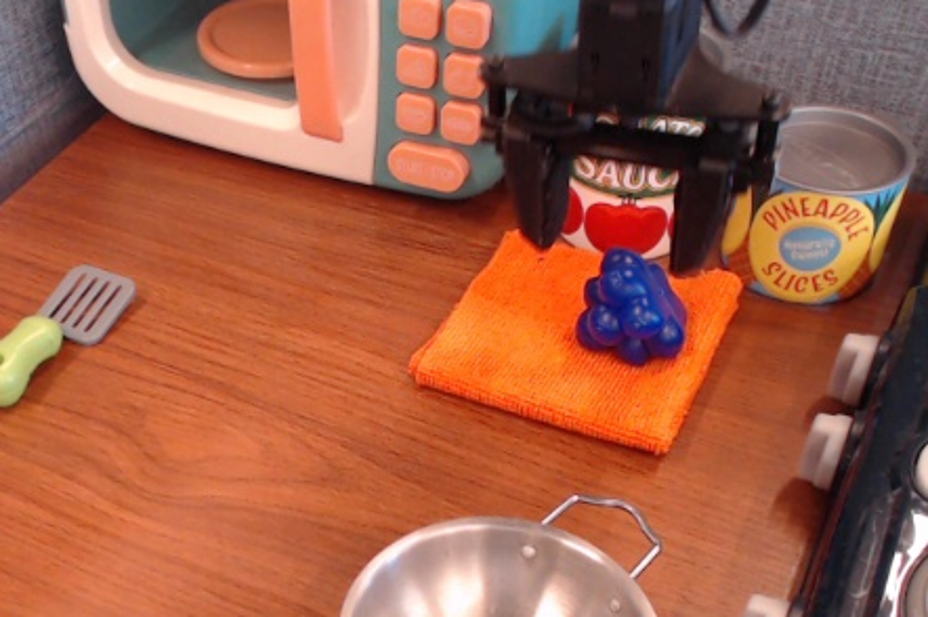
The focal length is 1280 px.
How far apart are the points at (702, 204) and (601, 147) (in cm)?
4.0
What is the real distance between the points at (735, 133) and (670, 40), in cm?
4.1
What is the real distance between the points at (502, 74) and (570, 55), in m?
0.024
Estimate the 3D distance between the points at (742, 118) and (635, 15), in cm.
4.8
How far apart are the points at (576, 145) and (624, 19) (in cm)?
5.6
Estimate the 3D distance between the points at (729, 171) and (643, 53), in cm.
4.8
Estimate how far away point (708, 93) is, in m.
0.410
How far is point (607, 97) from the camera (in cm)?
41.2
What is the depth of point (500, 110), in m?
0.444
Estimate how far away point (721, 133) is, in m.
0.414
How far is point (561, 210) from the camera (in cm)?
47.7
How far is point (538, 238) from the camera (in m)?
0.466
